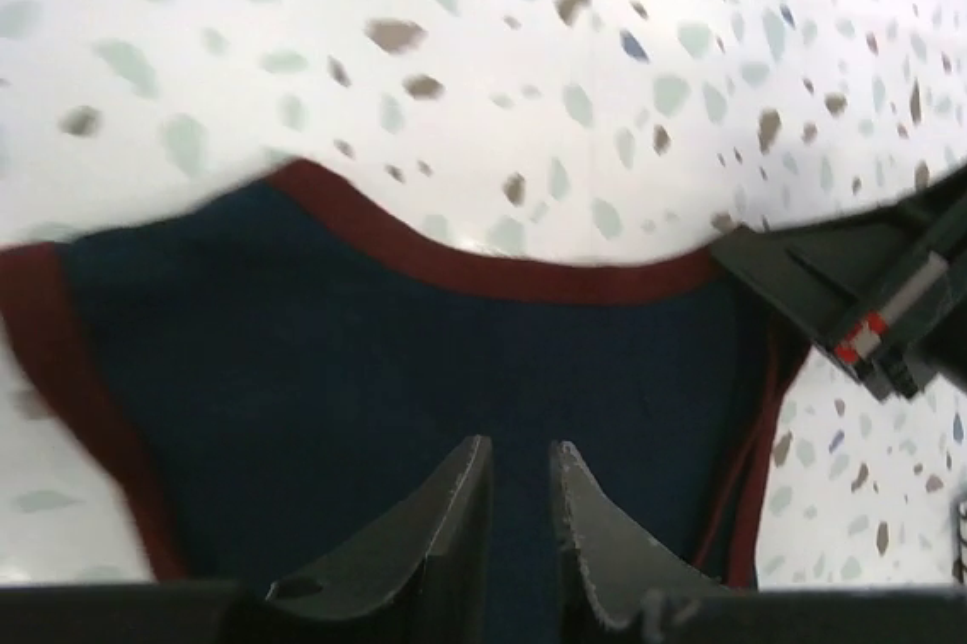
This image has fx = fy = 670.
With respect to the fingers, the navy cloth located at <297, 380> is located on the left.
In the gripper's forward direction, the gap from the tips to the navy cloth located at <297, 380> measures 6.2 cm.
